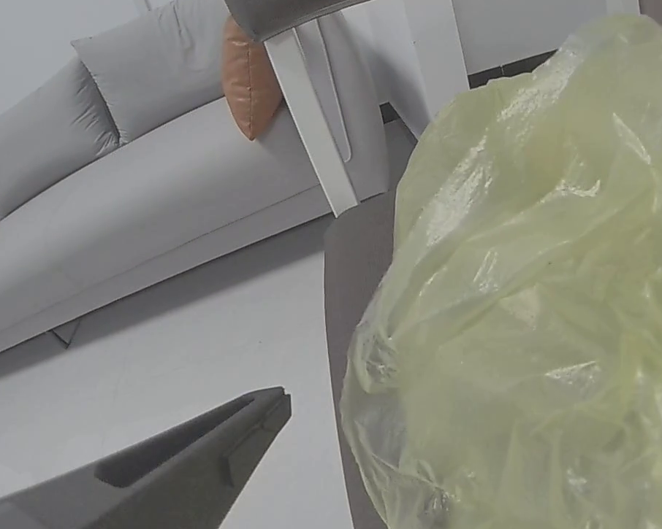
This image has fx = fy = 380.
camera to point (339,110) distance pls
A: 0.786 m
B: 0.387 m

A: 0.786 m

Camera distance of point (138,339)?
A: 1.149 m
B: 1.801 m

A: 1.149 m

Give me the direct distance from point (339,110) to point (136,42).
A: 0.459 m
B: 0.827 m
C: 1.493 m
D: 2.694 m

B: 0.827 m

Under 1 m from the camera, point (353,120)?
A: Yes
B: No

A: Yes

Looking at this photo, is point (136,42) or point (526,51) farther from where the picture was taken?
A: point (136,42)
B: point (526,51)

B: point (526,51)

